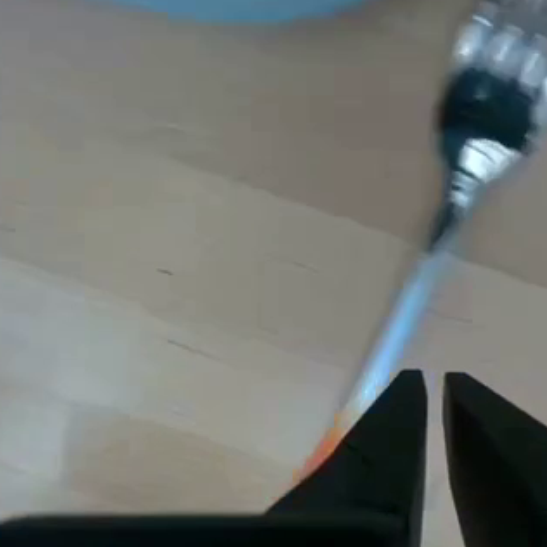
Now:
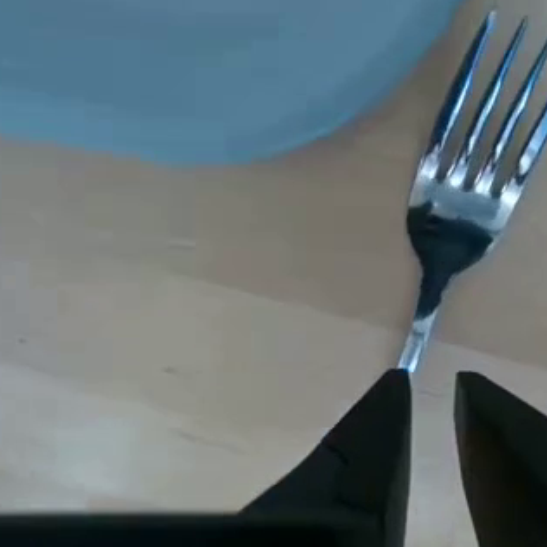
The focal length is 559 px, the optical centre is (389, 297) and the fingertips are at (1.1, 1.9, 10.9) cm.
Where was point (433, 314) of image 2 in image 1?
[454, 229]
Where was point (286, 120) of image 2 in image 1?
out of view
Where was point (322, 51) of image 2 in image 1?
out of view
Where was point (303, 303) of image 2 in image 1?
[316, 206]
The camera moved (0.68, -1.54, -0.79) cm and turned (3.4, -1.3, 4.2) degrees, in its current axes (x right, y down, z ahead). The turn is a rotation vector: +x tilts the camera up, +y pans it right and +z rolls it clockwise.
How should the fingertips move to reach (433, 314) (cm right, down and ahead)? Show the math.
Match in image 1: (454, 229)
Lens distortion: small
Without the rotation = (454, 229) rotated by (-3.4, 1.3, -4.2) degrees = (463, 257)
Parallax in y = 257 - 314 = -57 px
Pixels from centre = 257 - 297 = -40 px
Depth = (focal length × move down - pixels from centre × move ahead) / parallax = (559 × (-1.54) - (-40) × (-0.79)) / (-57) = (-860.86 - 31.6) / (-57) = -892.46 / (-57) = 15.7 cm
Right of the camera = (x - centre x) × depth / focal length = (433 - 389) × 15.7 / 559 = 1.2 cm
Down from the camera = (y - centre y) × depth / focal length = (314 - 297) × 15.7 / 559 = 0.5 cm
Offset = (right, down, depth) - fingertips = (1.2, 0.5, 15.7) - (1.1, 1.9, 10.9) = (0.1, -1.4, 4.8) cm
Between the fingers? no
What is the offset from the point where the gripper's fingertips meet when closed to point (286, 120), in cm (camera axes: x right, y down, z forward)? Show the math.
Match in image 1: out of view, so can't triangulate
Depth by eye ≈ 12.8 cm
Right of the camera = (x - centre x) × depth / focal length = (286 - 389) × 12.8 / 559 = -2.4 cm
Down from the camera = (y - centre y) × depth / focal length = (120 - 297) × 12.8 / 559 = -4.1 cm
Offset = (right, down, depth) - fingertips = (-2.4, -4.1, 12.8) - (1.1, 1.9, 10.9) = (-3.5, -6.0, 1.9) cm
Between the fingers? no
